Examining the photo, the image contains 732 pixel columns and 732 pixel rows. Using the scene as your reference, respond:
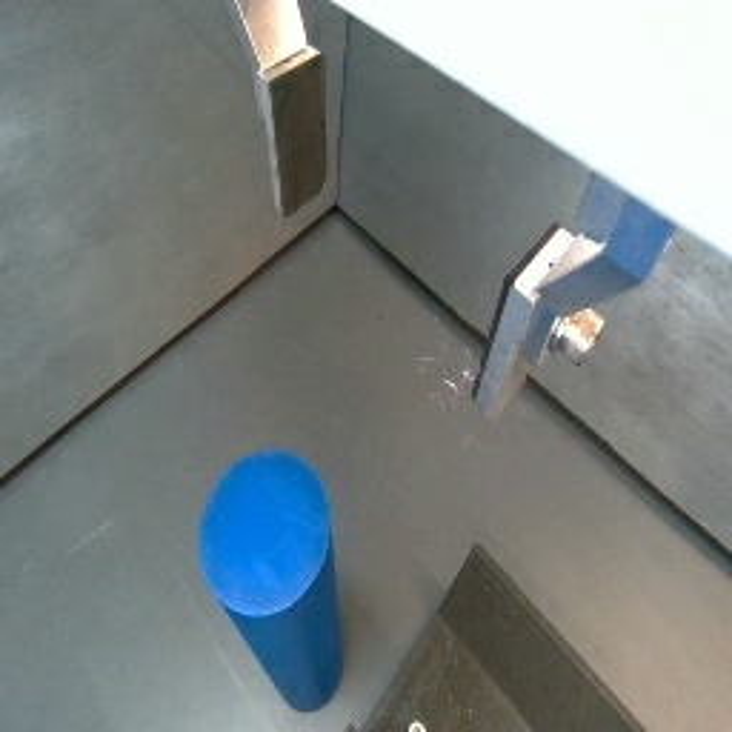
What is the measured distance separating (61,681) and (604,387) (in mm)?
366

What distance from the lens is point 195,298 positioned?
0.367 metres

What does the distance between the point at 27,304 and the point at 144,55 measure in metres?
0.162

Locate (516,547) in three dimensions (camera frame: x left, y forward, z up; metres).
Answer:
(-0.102, 0.287, -0.086)

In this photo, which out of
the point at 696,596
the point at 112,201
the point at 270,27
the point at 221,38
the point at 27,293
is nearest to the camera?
the point at 270,27

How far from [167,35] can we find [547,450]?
0.370 m

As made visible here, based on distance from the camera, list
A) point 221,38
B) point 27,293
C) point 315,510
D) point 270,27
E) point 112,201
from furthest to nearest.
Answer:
point 221,38 → point 112,201 → point 27,293 → point 315,510 → point 270,27

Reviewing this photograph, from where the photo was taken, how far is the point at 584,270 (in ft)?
0.316

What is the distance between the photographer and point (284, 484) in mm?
144

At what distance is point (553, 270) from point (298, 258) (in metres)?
0.324

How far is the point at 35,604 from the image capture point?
27.1 cm

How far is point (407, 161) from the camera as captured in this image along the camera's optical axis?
1.198 feet

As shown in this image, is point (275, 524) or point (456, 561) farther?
point (456, 561)

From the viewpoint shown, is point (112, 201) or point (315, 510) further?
point (112, 201)

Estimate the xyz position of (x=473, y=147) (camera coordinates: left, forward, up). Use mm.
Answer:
(-83, 320, 119)

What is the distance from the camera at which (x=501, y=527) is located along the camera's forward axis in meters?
0.293

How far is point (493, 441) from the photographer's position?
322 millimetres

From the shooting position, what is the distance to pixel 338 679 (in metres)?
0.245

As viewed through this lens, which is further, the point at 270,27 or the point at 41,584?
the point at 41,584

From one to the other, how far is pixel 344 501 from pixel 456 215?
0.183 meters

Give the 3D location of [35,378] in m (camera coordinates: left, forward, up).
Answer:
(0.225, 0.310, -0.005)

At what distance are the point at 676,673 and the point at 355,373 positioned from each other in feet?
0.797

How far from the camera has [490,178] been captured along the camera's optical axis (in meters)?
0.319
